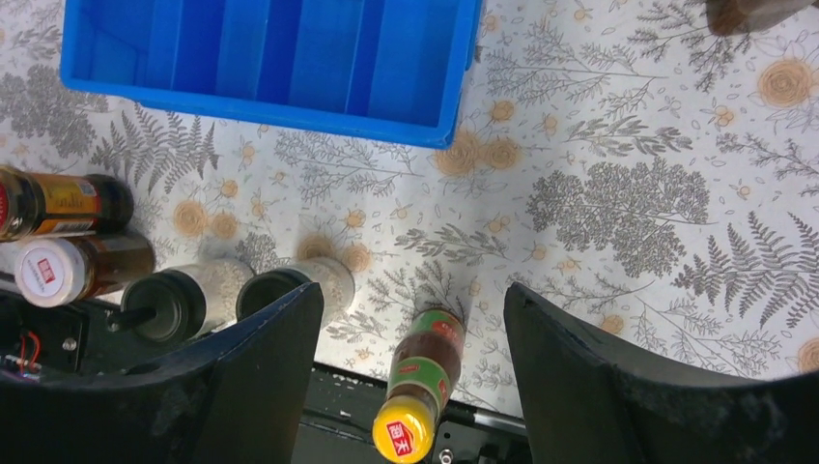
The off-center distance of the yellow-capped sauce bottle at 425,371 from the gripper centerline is 0.8 centimetres to the right.
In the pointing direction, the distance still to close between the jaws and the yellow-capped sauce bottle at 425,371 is 2.3 centimetres.
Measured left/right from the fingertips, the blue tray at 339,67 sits 7.1 centimetres to the left.
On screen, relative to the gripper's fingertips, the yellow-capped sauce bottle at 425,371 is lower.
